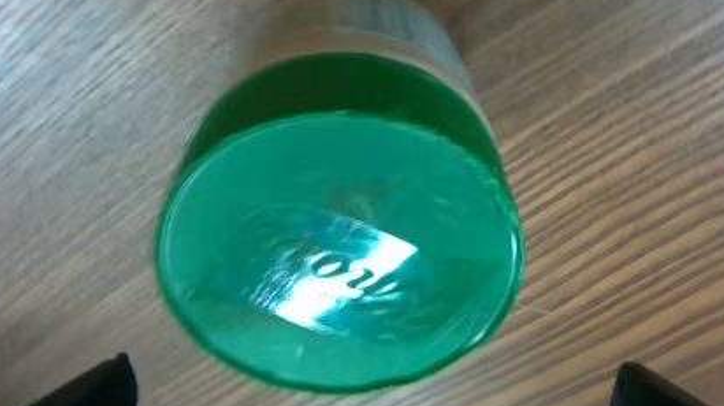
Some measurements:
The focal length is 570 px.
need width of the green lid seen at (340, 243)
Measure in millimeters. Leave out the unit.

63

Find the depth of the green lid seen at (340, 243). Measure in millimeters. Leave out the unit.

97

